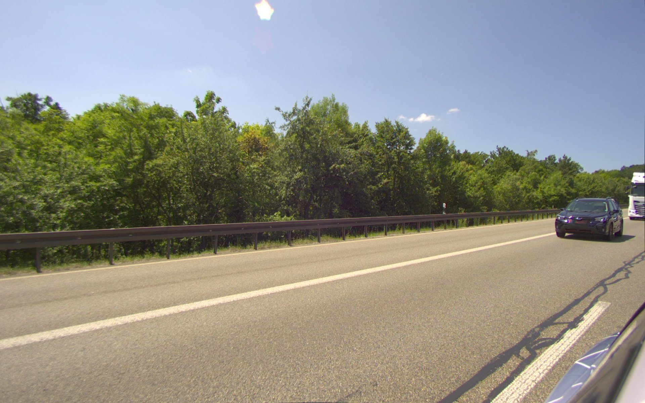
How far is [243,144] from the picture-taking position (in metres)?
20.8

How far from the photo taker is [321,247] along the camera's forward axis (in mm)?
10482

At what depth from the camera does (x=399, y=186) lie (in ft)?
95.8

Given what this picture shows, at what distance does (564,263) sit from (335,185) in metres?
13.3

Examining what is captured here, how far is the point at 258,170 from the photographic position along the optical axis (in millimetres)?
20597

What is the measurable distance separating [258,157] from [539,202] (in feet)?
150

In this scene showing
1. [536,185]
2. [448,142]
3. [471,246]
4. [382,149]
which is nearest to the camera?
[471,246]

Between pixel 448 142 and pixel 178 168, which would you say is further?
pixel 448 142

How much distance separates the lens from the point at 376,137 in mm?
27493

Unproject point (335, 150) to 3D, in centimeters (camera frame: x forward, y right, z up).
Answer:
(1966, 103, 267)

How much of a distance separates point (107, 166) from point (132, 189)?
77.8 inches

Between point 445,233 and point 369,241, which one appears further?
point 445,233

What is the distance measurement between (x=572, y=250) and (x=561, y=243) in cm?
171

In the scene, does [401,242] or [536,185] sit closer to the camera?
[401,242]

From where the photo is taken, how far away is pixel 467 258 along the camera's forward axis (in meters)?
8.67

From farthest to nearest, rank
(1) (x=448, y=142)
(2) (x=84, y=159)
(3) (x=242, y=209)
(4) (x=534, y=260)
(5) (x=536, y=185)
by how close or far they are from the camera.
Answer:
1. (5) (x=536, y=185)
2. (1) (x=448, y=142)
3. (3) (x=242, y=209)
4. (2) (x=84, y=159)
5. (4) (x=534, y=260)

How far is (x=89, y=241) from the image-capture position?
747 cm

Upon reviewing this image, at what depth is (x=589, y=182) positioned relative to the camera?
71940 millimetres

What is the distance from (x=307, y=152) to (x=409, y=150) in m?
11.8

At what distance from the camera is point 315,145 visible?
63.7 feet

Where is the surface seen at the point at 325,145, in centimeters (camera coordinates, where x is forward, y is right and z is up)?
(1996, 44, 301)

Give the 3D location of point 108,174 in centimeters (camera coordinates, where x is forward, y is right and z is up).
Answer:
(1605, -1009, 105)

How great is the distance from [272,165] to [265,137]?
428 centimetres
